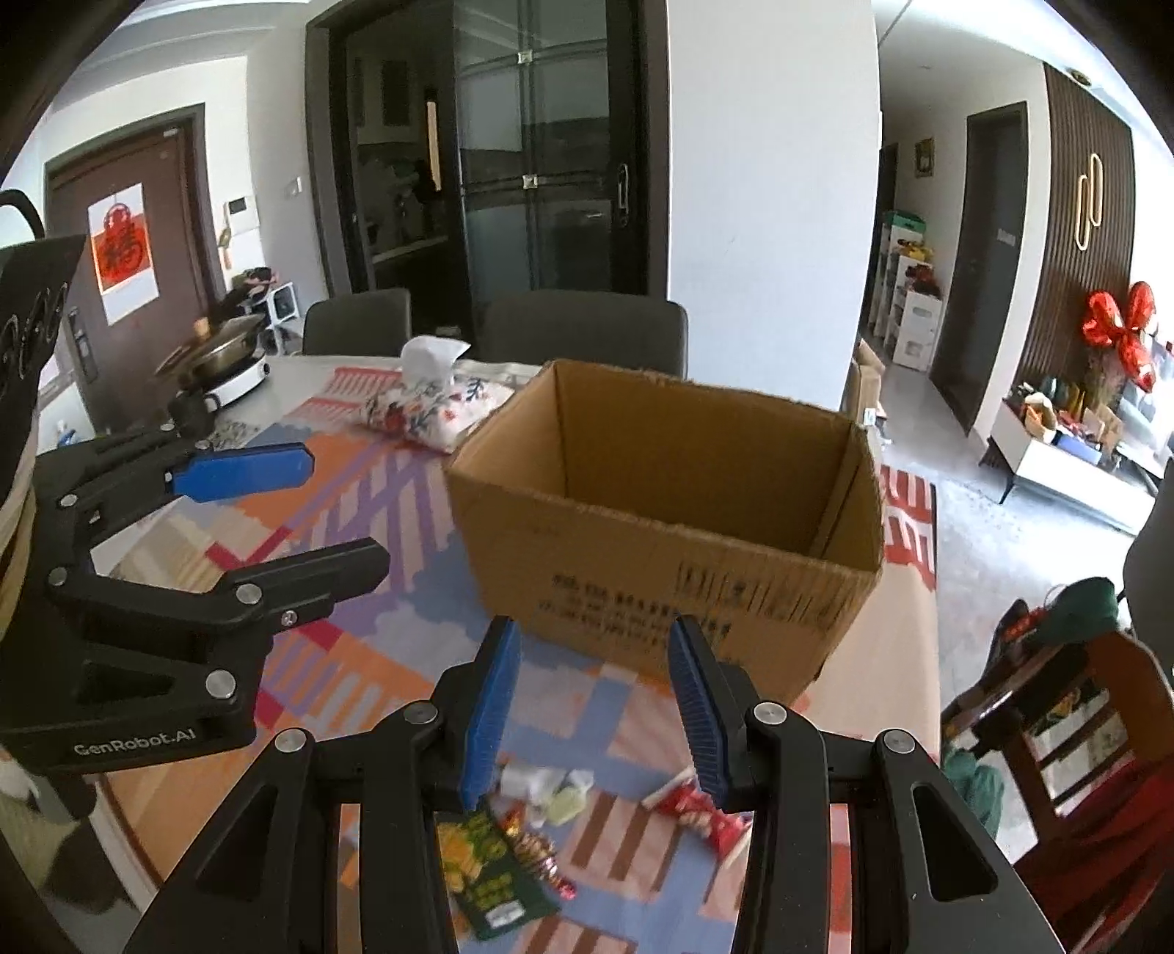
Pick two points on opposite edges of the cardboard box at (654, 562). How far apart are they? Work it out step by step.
Actual size ≈ 20.1 cm
Edge pixels: (633, 669), (690, 383)
Size in pixels = √((690 − 633)² + (669 − 383)²) = 292 px
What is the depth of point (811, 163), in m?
0.87
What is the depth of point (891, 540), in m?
0.39
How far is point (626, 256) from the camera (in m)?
1.32
